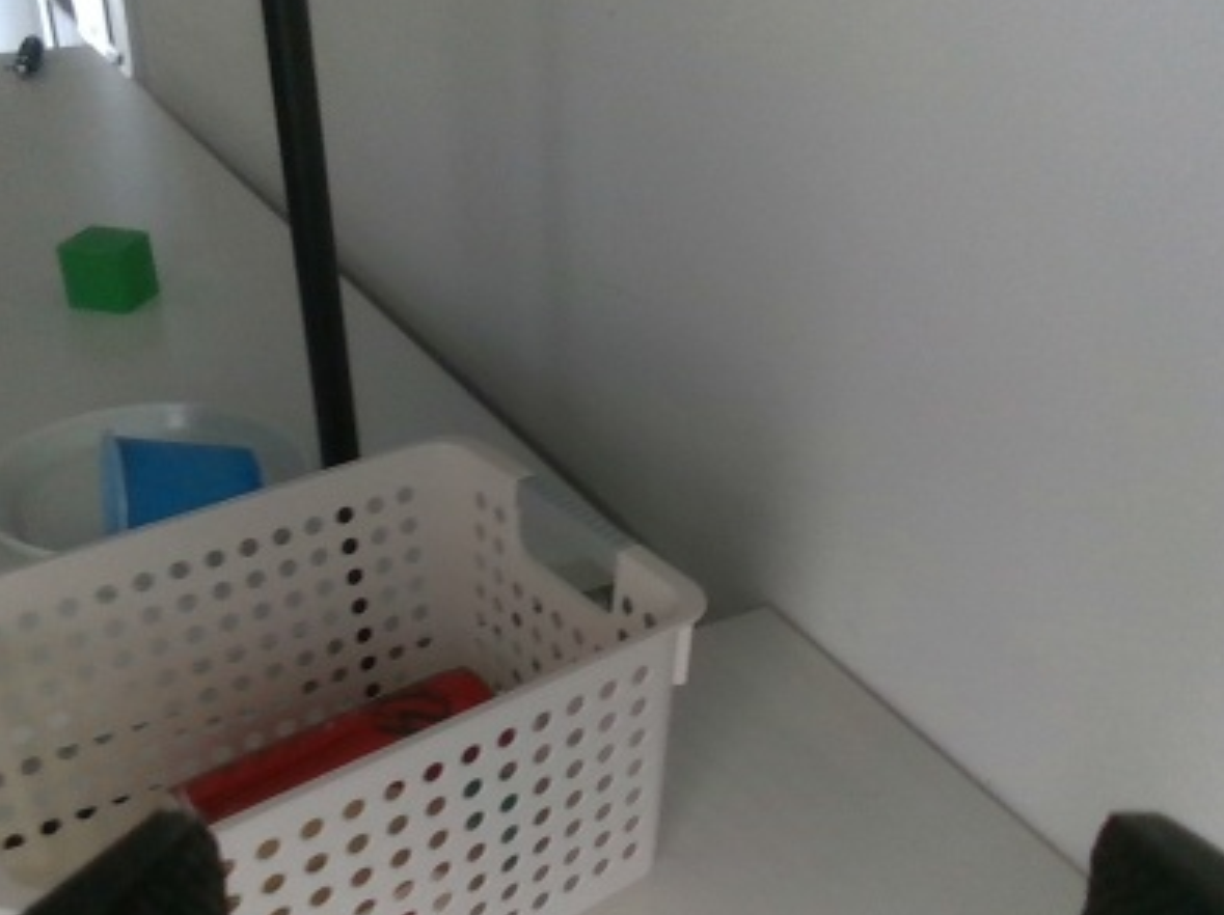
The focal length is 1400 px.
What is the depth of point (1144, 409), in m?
0.497
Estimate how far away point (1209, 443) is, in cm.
47.6
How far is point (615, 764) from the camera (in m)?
0.543
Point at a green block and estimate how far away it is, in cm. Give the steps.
Location: (104, 253)
Endpoints: (107, 228), (107, 309)
Size in the image = 309 - 228 = 81 px
Physical size ~ 6.1 cm
Distance = focal length * physical size / size in the image = 1400 * 6.1 / 81 = 105.4 cm
